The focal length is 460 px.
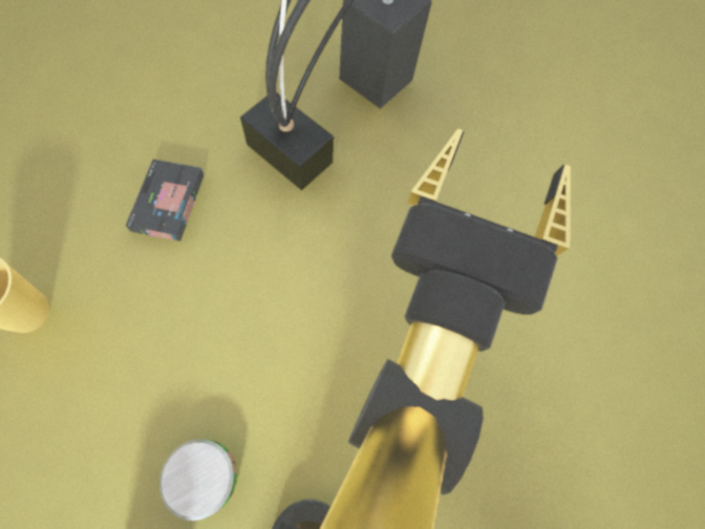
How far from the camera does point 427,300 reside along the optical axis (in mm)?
344

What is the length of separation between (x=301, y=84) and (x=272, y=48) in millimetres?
61

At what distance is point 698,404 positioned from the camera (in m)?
0.624

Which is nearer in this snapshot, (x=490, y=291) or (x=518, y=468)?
(x=490, y=291)

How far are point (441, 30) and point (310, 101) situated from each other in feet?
0.942

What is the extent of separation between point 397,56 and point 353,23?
3.12 inches

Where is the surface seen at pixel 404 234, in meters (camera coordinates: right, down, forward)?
(0.041, -0.024, 0.368)

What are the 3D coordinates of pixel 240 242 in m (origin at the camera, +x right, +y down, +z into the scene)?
(-0.165, -0.032, 0.667)

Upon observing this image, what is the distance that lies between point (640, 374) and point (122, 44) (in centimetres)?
96.9

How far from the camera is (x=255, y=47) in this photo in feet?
2.658

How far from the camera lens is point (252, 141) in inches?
27.61

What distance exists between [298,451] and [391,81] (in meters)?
0.563

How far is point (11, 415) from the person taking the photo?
55.8 cm

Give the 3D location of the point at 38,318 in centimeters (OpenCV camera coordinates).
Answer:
(-41.9, 7.2, 58.7)

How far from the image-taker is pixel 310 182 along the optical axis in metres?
0.707

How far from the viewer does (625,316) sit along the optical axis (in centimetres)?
66.4

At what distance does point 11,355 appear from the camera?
58.5 cm

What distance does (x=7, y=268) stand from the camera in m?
0.521

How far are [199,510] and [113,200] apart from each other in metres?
0.454
